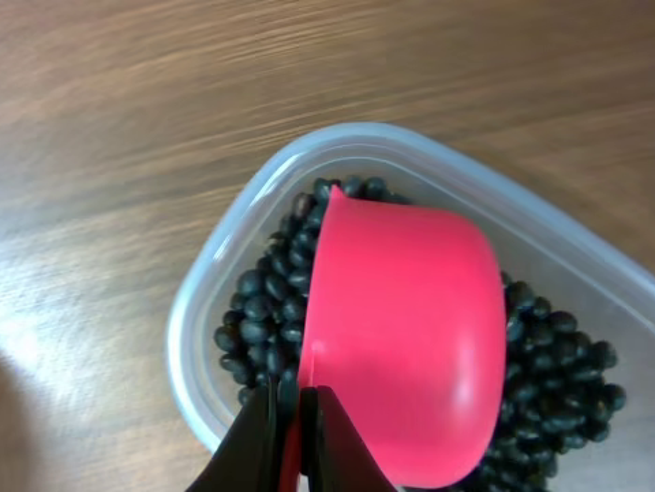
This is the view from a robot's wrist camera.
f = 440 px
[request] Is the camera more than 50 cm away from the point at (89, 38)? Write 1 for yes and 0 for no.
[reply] 0
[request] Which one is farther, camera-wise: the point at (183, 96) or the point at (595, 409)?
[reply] The point at (183, 96)
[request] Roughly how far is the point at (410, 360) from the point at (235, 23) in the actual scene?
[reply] 18.1 cm
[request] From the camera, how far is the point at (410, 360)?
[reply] 11.7 cm
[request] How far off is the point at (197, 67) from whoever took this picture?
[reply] 21.0 cm
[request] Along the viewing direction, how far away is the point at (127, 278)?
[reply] 20.2 cm
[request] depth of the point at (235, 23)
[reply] 21.3 cm
